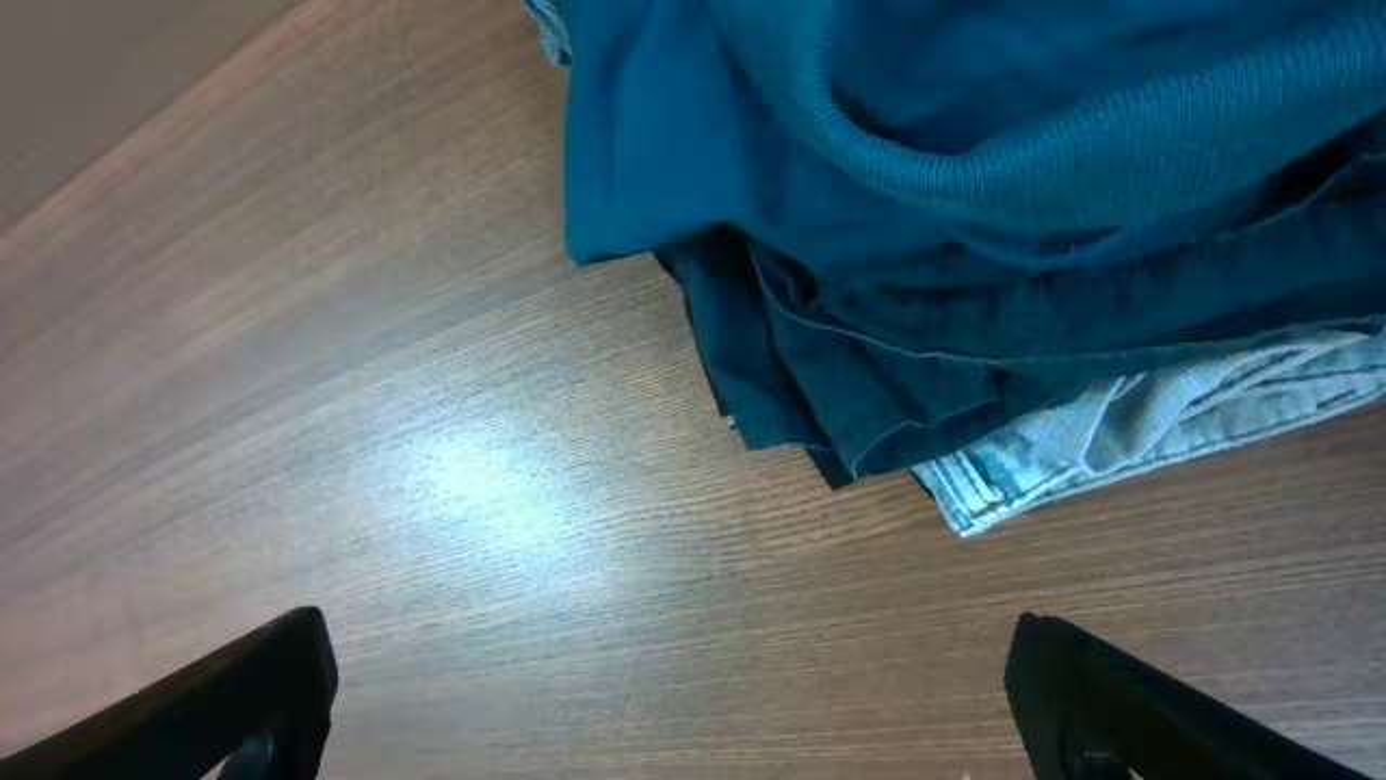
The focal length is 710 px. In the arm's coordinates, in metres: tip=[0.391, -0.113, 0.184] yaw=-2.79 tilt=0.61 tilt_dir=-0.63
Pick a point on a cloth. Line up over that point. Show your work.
Cloth: pixel (1181, 412)
Where the gripper would land: (868, 508)
Error right in the picture ≈ 0.089 m
Error up in the picture ≈ 0.034 m
Picture right, in the arm's axes = (cos(yaw), sin(yaw)) = (cos(-2.79), sin(-2.79)) = (-0.939, -0.344)
Picture up, in the arm's axes = (-sin(yaw), cos(yaw)) = (0.344, -0.939)
Move = error right * picture right + error up * picture up = 0.089 * (-0.939, -0.344) + 0.034 * (0.344, -0.939) = (-0.072, -0.063) m
Goal = tip + move = (0.391, -0.113) + (-0.072, -0.063) = (0.319, -0.176) m
Distance to move = sqrt((-0.072)^2 + (-0.063)^2) = 0.096 m
Lined up before moving (within 0.02 m)? 0.096 >= 0.02, so no
